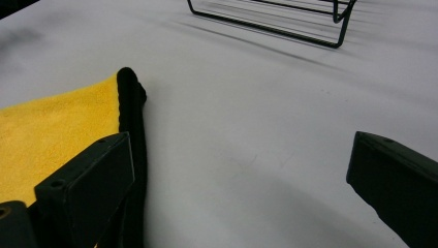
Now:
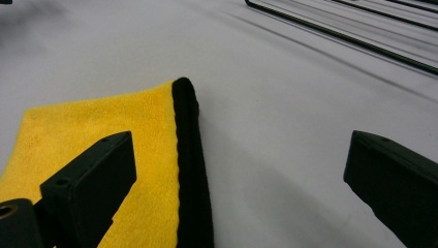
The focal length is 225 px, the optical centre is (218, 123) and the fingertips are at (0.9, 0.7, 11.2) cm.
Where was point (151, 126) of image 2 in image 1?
[102, 109]
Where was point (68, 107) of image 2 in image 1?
[35, 103]
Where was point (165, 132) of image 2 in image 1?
[113, 112]
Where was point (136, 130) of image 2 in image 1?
[91, 113]
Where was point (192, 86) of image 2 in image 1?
[135, 74]
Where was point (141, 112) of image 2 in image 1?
[95, 99]
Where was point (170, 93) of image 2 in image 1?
[116, 80]
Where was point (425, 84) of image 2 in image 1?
[323, 55]
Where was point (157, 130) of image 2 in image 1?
[107, 112]
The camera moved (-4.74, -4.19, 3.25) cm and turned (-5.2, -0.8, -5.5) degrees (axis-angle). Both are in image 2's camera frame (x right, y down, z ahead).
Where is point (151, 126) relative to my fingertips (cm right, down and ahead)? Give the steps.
In image 1: (102, 109)
Lens distortion: small
With the camera's turn undone = (102, 109) rotated by (5.2, 0.8, 5.5) degrees = (107, 78)
Parallax in y = 78 - 126 = -48 px
Pixels from centre = 78 - 123 = -45 px
Depth = (focal length * move down - pixels from centre * move ahead) / parallax = (225 * (-4.19) - (-45) * 3.25) / (-48) = (-942.75 - (-146.25)) / (-48) = -796.5 / (-48) = 16.6 cm
Right of the camera = (x - centre x) * depth / focal length = (151 - 218) * 16.6 / 225 = -4.9 cm
Down from the camera = (y - centre y) * depth / focal length = (126 - 123) * 16.6 / 225 = 0.2 cm
From the fingertips = (right, down, depth) - fingertips = (-4.9, 0.2, 16.6) - (0.9, 0.7, 11.2) = (-5.8, -0.5, 5.4) cm
Would the fingertips close on that exact spot? no
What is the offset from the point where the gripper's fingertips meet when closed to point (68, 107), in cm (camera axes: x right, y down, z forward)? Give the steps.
In image 1: (35, 103)
Lens distortion: small
With the camera's turn undone = (35, 103) rotated by (5.2, 0.8, 5.5) degrees = (41, 65)
Parallax in y = 65 - 107 = -42 px
Pixels from centre = 65 - 123 = -58 px
Depth = (focal length * move down - pixels from centre * move ahead) / parallax = (225 * (-4.19) - (-58) * 3.25) / (-42) = (-942.75 - (-188.5)) / (-42) = -754.25 / (-42) = 18.0 cm
Right of the camera = (x - centre x) * depth / focal length = (68 - 218) * 18.0 / 225 = -12.0 cm
Down from the camera = (y - centre y) * depth / focal length = (107 - 123) * 18.0 / 225 = -1.3 cm
From the fingertips = (right, down, depth) - fingertips = (-12.0, -1.3, 18.0) - (0.9, 0.7, 11.2) = (-12.9, -2.0, 6.8) cm
Would the fingertips close on that exact spot? no
